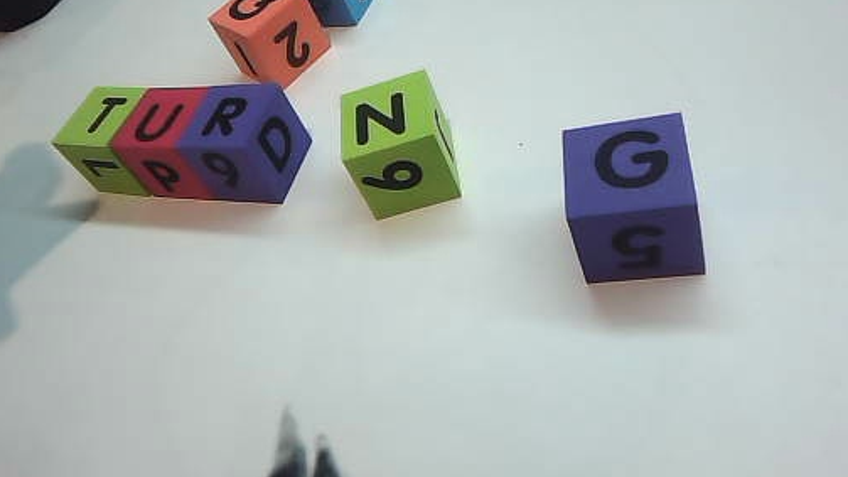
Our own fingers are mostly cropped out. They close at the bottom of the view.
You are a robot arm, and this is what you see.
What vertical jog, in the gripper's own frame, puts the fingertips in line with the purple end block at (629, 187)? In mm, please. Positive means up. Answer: -90
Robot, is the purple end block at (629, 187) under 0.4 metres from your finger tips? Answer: yep
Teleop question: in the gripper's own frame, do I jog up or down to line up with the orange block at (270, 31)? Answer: down
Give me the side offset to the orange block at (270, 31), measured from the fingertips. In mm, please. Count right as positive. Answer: -71
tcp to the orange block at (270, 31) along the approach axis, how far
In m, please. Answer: 0.411
